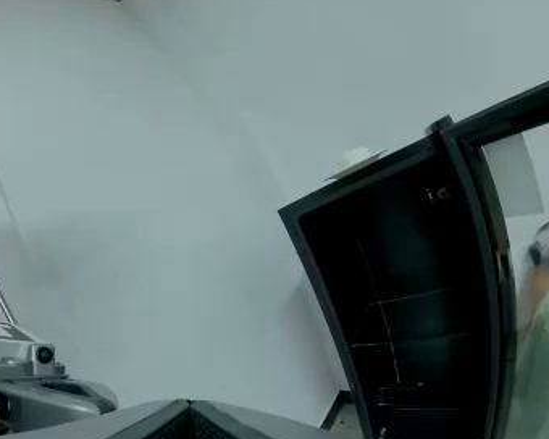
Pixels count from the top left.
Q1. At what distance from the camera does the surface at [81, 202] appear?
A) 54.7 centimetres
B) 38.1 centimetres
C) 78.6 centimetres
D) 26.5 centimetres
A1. A

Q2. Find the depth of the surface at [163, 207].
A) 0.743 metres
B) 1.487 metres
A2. A

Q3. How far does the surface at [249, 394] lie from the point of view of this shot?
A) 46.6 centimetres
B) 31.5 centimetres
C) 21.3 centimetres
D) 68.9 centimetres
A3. D

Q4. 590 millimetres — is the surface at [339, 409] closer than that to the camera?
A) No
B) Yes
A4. A

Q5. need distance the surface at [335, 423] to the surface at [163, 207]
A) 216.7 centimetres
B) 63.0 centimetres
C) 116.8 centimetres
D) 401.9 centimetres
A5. C

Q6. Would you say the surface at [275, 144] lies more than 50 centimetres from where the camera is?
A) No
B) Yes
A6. B

